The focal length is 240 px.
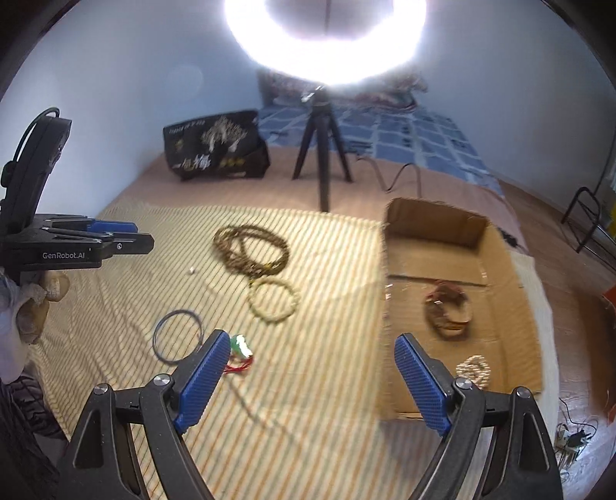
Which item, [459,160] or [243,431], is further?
[459,160]

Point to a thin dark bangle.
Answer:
(177, 340)

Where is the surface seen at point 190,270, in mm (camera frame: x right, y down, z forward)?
(-165, 6, 299)

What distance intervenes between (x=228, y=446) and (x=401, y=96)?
1231 mm

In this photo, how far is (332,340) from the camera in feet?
0.776

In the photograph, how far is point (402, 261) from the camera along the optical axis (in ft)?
0.964

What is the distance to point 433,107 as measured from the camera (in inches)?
43.94

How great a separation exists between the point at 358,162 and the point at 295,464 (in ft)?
1.831

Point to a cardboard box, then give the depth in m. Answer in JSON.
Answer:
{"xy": [435, 227], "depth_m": 0.307}

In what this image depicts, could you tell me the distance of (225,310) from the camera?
0.856ft

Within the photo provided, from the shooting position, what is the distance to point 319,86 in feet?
0.919

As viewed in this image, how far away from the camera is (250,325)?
0.250 meters

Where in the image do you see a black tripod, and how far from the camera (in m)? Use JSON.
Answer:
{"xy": [322, 154], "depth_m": 0.342}

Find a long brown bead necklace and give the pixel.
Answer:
[250, 246]

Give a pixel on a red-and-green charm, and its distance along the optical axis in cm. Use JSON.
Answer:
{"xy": [237, 345], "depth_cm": 23.1}

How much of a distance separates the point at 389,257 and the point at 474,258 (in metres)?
0.143

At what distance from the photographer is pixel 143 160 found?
52.9cm

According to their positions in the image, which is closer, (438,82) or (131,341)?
(131,341)

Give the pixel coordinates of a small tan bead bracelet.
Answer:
[273,300]

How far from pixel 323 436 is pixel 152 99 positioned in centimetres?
86.2

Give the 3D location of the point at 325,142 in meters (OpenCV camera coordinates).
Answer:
(0.024, -0.193, 0.332)

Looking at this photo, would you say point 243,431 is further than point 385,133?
No

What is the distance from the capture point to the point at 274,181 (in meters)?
0.453
